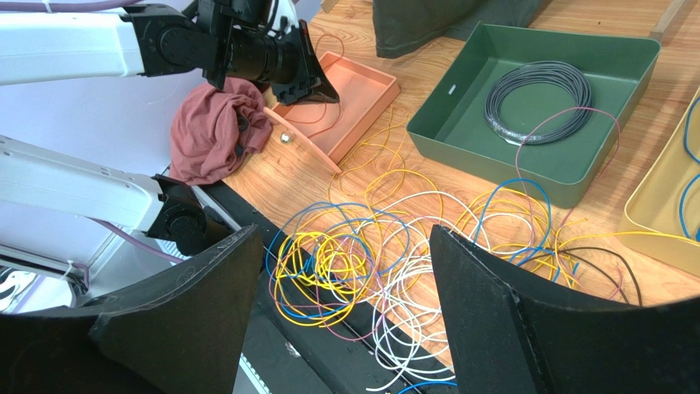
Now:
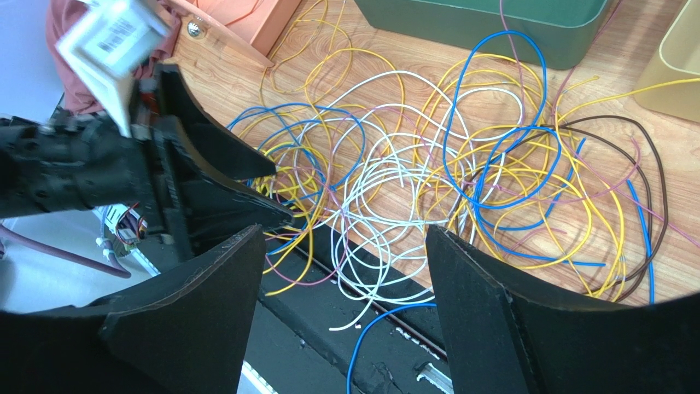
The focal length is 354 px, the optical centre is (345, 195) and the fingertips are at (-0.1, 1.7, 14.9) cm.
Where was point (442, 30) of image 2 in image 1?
[474, 168]
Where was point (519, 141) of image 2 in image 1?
[529, 258]
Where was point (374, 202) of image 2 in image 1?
[411, 290]
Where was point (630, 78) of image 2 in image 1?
[615, 222]
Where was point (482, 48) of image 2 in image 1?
[503, 186]
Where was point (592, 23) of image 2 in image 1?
[580, 183]
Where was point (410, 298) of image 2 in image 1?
[434, 372]
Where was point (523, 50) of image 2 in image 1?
[533, 192]
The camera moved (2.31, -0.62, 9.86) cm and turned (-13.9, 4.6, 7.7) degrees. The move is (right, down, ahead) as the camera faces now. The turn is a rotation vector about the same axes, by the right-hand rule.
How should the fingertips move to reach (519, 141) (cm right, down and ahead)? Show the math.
Match in image 1: (529, 258)
Lens distortion: small
Corrected for the turn = (529, 258) rotated by (13.9, -4.6, -7.7) degrees = (494, 149)
Shift in x = 494 - 519 = -25 px
Pixels from centre = 494 - 345 = 149 px
Depth = (focal length · move right - pixels from centre · move ahead) / shift = (354 · 2.31 - 149 · 9.86) / (-25) = (817.74 - 1469.14) / (-25) = -651.4 / (-25) = 26.1 cm
Right of the camera = (x - centre x) · depth / focal length = (519 - 345) · 26.1 / 354 = 12.8 cm
Down from the camera = (y - centre y) · depth / focal length = (141 - 195) · 26.1 / 354 = -4.0 cm
From the fingertips = (right, down, depth) - fingertips = (12.8, -4.0, 26.1) - (-0.1, 1.7, 14.9) = (12.9, -5.7, 11.2) cm
Between the fingers? no
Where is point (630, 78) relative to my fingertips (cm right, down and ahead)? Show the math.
Match in image 1: (615, 222)
Lens distortion: small
Corrected for the turn = (615, 222) rotated by (13.9, -4.6, -7.7) degrees = (573, 103)
Shift in x = 573 - 630 = -57 px
Pixels from centre = 573 - 345 = 228 px
Depth = (focal length · move right - pixels from centre · move ahead) / shift = (354 · 2.31 - 228 · 9.86) / (-57) = (817.74 - 2248.08) / (-57) = -1430.34 / (-57) = 25.1 cm
Right of the camera ≈ 20.5 cm
Down from the camera ≈ -8.4 cm
From the fingertips = (right, down, depth) - fingertips = (20.5, -8.4, 25.1) - (-0.1, 1.7, 14.9) = (20.6, -10.1, 10.2) cm
Between the fingers? no
